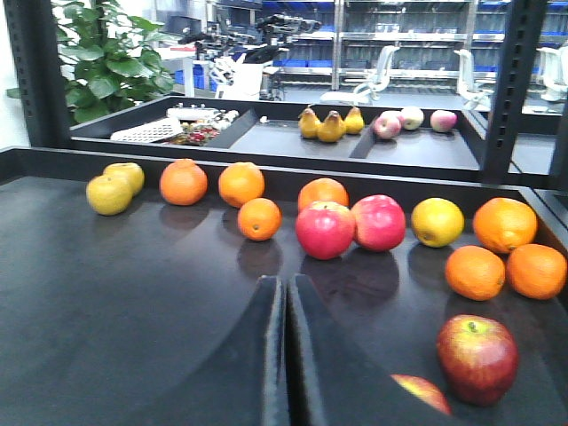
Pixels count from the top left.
Operator: With x growing to the right, is centre_x minus the lemon's x less than zero?
Robot: Yes
Operator: Turn the picture upside down. Is the lemon now to the left or right of the plant?
Robot: Left
Operator: Taking image rows numbered from the bottom, is the row of the lemon minus the row of the plant negative or positive?
Robot: Negative
Operator: Using a depth slice that isolates whichever of the lemon and the plant is nearer, would the slice contain the plant?
Robot: No
Operator: Which side of the photo, top or bottom, should a crop start from so that the plant disappears before the lemon?
Robot: Top
Operator: If the camera moved only as far as the lemon is away, would it still fall short of the plant?
Robot: Yes
